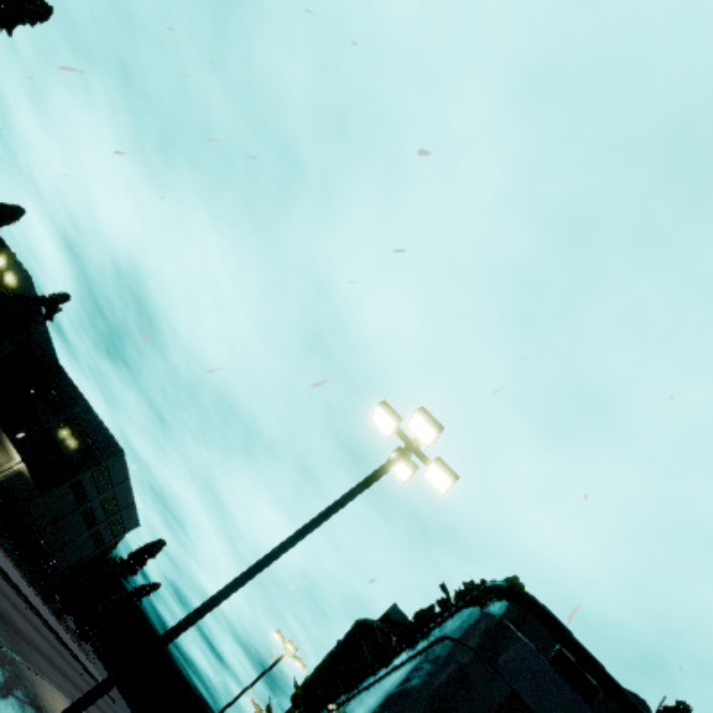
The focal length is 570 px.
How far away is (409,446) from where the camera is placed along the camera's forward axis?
504 inches

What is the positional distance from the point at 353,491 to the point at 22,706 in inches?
575

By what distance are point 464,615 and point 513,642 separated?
0.14 meters

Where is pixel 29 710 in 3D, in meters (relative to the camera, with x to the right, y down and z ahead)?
(-10.72, 11.65, 18.61)

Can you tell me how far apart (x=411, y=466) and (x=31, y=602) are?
46.3 metres

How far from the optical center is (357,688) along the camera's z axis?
7.32ft

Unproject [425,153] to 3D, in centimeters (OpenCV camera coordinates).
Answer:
(31, -91, 259)

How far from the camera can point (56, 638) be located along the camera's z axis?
53.3 m

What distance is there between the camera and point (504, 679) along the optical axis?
1.24 m

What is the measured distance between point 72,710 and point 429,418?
791 centimetres

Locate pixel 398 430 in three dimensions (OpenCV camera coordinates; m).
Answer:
(0.98, 1.71, 13.03)

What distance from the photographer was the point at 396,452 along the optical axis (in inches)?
528

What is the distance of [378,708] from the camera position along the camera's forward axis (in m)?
1.27

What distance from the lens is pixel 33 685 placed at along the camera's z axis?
22.4m

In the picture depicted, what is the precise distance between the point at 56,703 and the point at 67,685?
14.8 meters

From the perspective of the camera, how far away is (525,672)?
1.25 meters

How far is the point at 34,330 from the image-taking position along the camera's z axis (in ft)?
228
